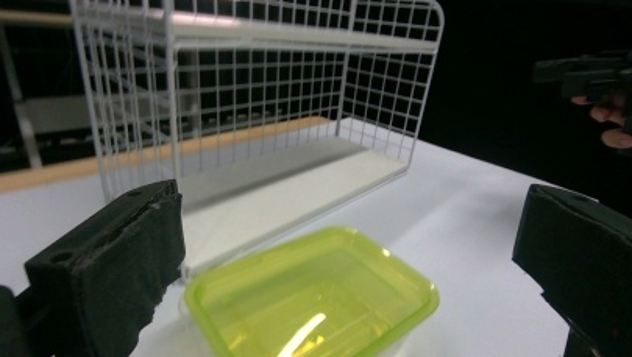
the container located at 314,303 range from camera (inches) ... 10.8
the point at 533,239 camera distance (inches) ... 3.3
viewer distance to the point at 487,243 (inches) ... 15.3
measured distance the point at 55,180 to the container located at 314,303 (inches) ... 13.7
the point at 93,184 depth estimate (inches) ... 15.9
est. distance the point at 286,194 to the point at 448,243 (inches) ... 7.7
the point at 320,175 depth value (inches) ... 18.6
